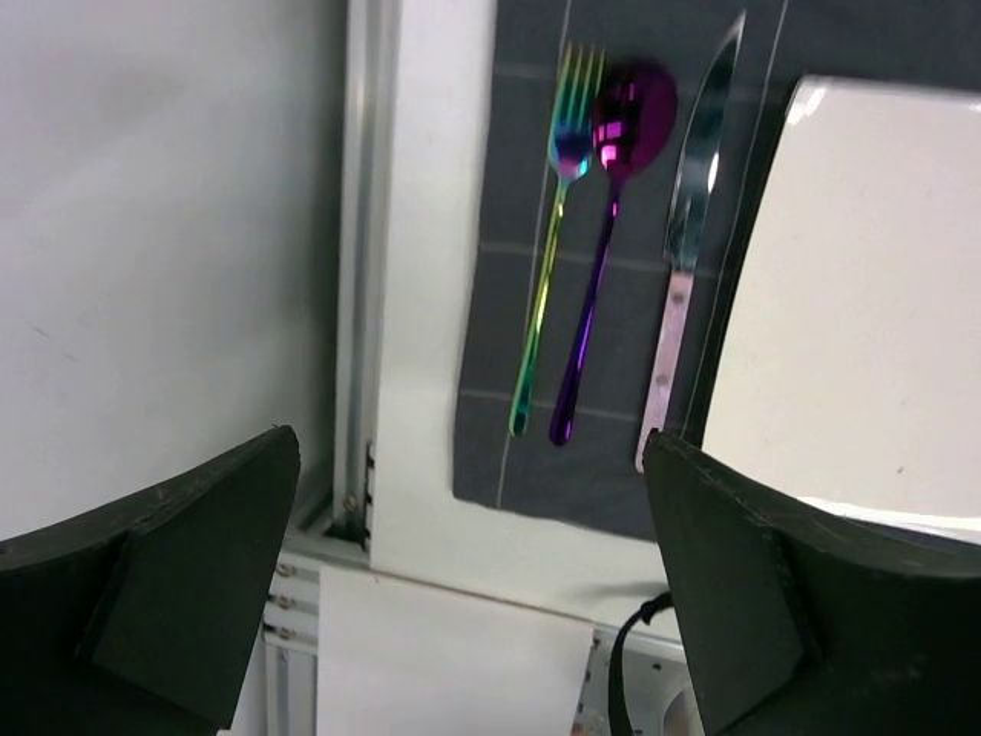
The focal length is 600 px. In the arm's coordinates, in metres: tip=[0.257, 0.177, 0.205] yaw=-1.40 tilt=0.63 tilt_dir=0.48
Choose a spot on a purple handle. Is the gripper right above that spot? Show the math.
Purple handle: at (560, 430)
Spot straight below the gripper: (558, 306)
Gap right in the image: about 0.001 m
Gap up in the image: about -0.074 m
Image right, in the arm's axes = (cos(yaw), sin(yaw)) = (cos(-1.40), sin(-1.40)) = (0.170, -0.985)
Image up, in the arm's axes = (-sin(yaw), cos(yaw)) = (0.985, 0.170)
Move = gap right * image right + gap up * image up = 0.001 * (0.170, -0.985) + (-0.074) * (0.985, 0.170) = (-0.073, -0.014) m
Goal = tip + move = (0.257, 0.177) + (-0.073, -0.014) = (0.184, 0.163) m
Distance to move = sqrt((-0.073)^2 + (-0.014)^2) = 0.074 m
Lined up (within 0.02 m)? 0.074 >= 0.02, so no
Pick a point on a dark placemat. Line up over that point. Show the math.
Dark placemat: at (921, 42)
Spot straight below the gripper: (558, 306)
Gap right in the image: about 0.159 m
Gap up in the image: about 0.124 m
Image right, in the arm's axes = (cos(yaw), sin(yaw)) = (cos(-1.40), sin(-1.40)) = (0.170, -0.985)
Image up, in the arm's axes = (-sin(yaw), cos(yaw)) = (0.985, 0.170)
Move = gap right * image right + gap up * image up = 0.159 * (0.170, -0.985) + 0.124 * (0.985, 0.170) = (0.149, -0.136) m
Goal = tip + move = (0.257, 0.177) + (0.149, -0.136) = (0.406, 0.041) m
Distance to move = sqrt(0.149^2 + (-0.136)^2) = 0.202 m
Already lined up (within 0.02 m)? 0.202 >= 0.02, so no
